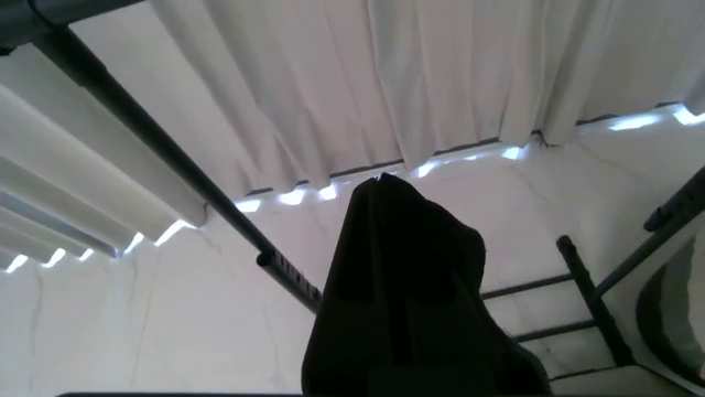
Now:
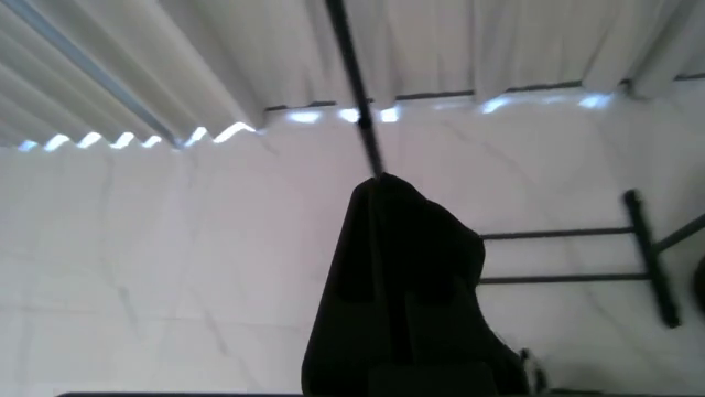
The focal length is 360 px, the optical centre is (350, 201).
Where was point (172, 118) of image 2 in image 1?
[105, 230]
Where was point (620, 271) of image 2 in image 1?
[570, 321]
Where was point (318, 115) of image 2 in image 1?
[258, 202]
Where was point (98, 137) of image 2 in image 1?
[25, 259]
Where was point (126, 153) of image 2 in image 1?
[58, 271]
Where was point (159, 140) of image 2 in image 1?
[92, 253]
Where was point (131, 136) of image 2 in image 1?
[63, 253]
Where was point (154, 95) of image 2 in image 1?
[81, 211]
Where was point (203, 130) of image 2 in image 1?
[140, 236]
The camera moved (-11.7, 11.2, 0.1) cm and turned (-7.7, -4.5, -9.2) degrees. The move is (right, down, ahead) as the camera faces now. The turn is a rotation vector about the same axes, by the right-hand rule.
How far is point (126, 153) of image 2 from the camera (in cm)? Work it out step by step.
In image 1: (58, 271)
Lens distortion: small
With the camera's turn undone = (58, 271) rotated by (7.7, 4.5, 9.2) degrees = (101, 177)
Disparity in x = 101 - 126 = -25 px
Pixels from centre = 101 - 350 = -249 px
Depth = (focal length × move right - pixels from centre × move ahead) / disparity = (360 × (-11.7) - (-249) × 0.1) / (-25) = (-4212 - (-24.9)) / (-25) = -4187.1 / (-25) = 167.5 cm
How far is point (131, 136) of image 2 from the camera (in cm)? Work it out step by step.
In image 1: (63, 253)
Lens distortion: small
With the camera's turn undone = (63, 253) rotated by (7.7, 4.5, 9.2) degrees = (106, 161)
Disparity in x = 106 - 131 = -25 px
Pixels from centre = 106 - 350 = -244 px
Depth = (focal length × move right - pixels from centre × move ahead) / disparity = (360 × (-11.7) - (-244) × 0.1) / (-25) = (-4212 - (-24.4)) / (-25) = -4187.6 / (-25) = 167.5 cm
